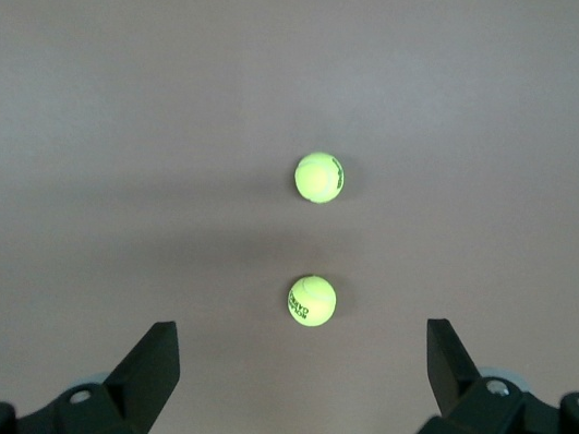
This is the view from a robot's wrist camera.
Input: How far ahead along the tool axis is the ball at (312,294) from the TCP? Measure in millimetres.
Output: 397
